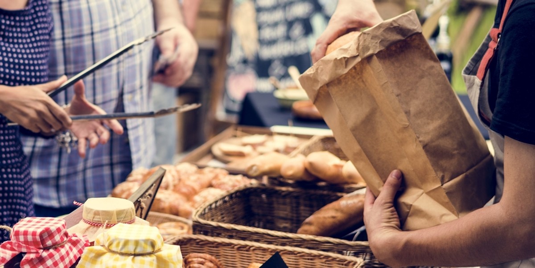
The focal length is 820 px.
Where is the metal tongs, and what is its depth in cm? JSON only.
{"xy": [118, 115], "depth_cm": 150.4}
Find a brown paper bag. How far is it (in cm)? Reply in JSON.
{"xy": [404, 121], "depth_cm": 133.7}
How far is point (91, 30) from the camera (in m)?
1.903
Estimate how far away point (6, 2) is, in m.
1.590
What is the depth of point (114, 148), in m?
2.063
